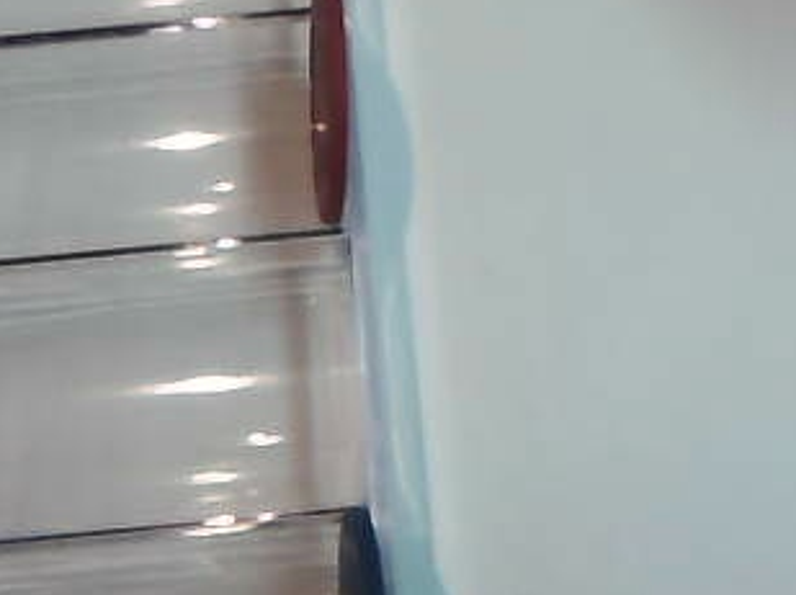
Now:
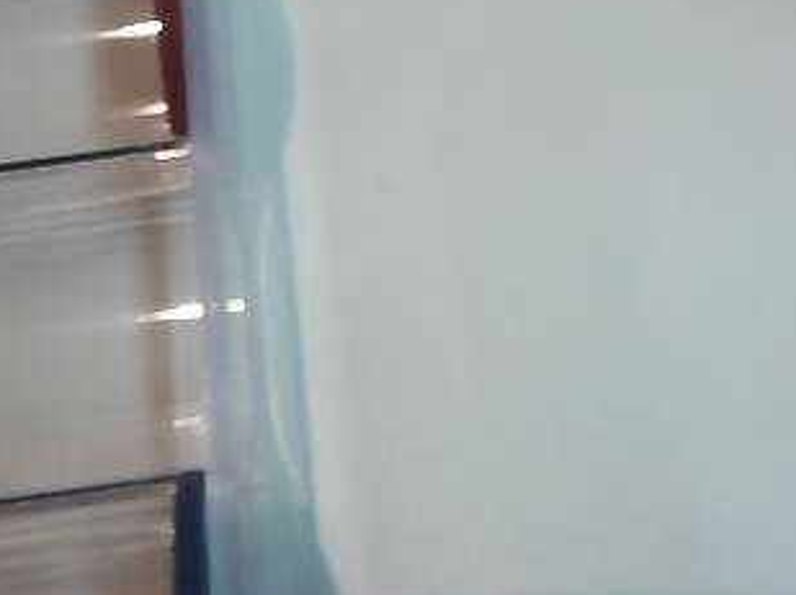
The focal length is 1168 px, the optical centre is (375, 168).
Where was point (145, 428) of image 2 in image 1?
[291, 468]
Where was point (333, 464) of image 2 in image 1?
[448, 506]
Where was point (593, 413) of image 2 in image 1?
[666, 473]
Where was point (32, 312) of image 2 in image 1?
[195, 366]
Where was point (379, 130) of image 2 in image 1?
[486, 222]
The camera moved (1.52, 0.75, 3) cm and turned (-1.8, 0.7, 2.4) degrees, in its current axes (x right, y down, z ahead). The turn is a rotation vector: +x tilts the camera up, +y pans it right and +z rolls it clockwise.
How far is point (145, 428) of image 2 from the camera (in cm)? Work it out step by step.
In image 1: (291, 468)
Lens distortion: small
Without the rotation = (291, 468) rotated by (1.8, -0.7, -2.4) degrees = (289, 433)
Shift in x = 289 − 145 = 144 px
Pixels from centre = 289 − 375 = -86 px
Depth = (focal length × move right − pixels from centre × move ahead) / shift = (1168 × 1.52 − (-86) × 3) / 144 = (1775.36 − (-258)) / 144 = 2033.36 / 144 = 14.1 cm
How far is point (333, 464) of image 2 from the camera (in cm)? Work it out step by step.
In image 1: (448, 506)
Lens distortion: small
Without the rotation = (448, 506) rotated by (1.8, -0.7, -2.4) degrees = (446, 463)
Shift in x = 446 − 333 = 113 px
Pixels from centre = 446 − 375 = 71 px
Depth = (focal length × move right − pixels from centre × move ahead) / shift = (1168 × 1.52 − 71 × 3) / 113 = (1775.36 − 213) / 113 = 1562.36 / 113 = 13.8 cm
